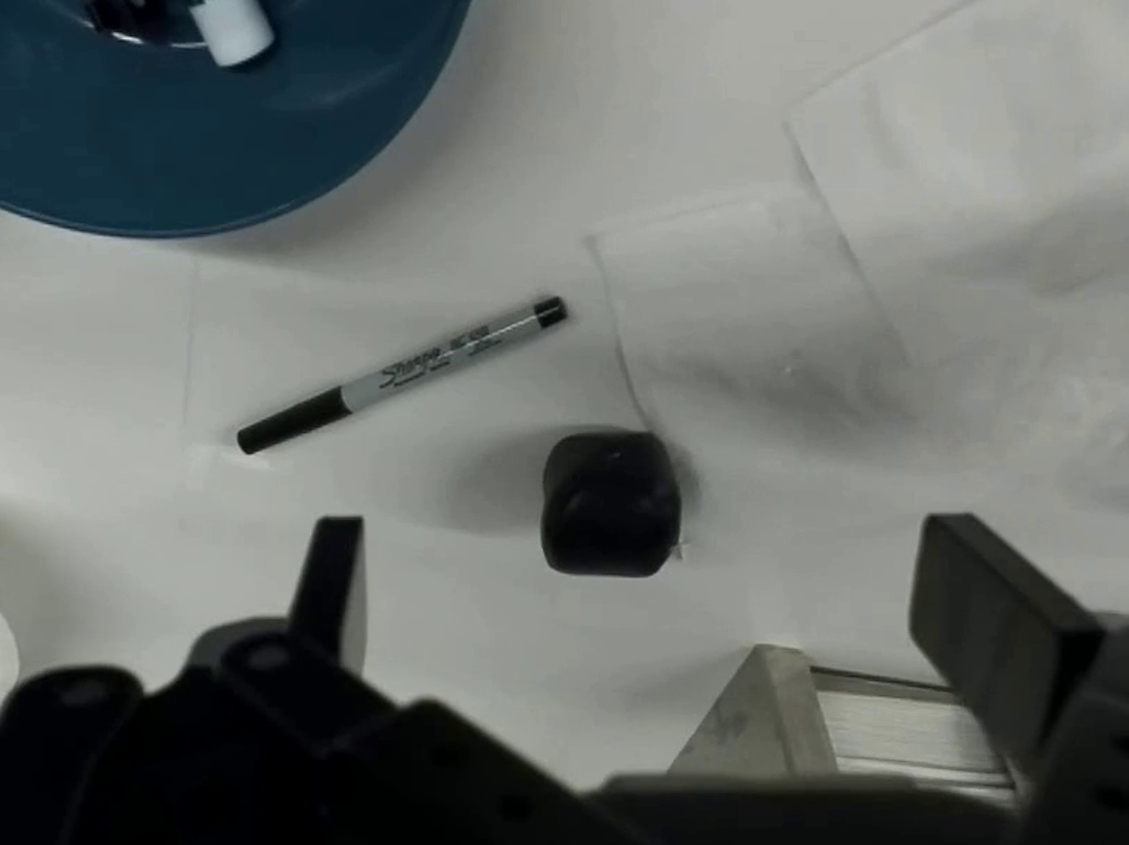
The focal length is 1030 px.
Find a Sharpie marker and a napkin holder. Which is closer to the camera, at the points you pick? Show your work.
Sharpie marker: pixel (400, 377), depth ≈ 38.1 cm
Napkin holder: pixel (766, 729), depth ≈ 44.9 cm
Compare the depths: 38.1 < 44.9
Answer: Sharpie marker
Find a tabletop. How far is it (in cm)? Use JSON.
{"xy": [83, 386], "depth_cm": 39.5}
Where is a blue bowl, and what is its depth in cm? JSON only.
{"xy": [10, 90], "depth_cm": 29.2}
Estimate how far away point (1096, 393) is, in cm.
38.6
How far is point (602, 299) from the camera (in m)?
0.36
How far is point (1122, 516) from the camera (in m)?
0.43
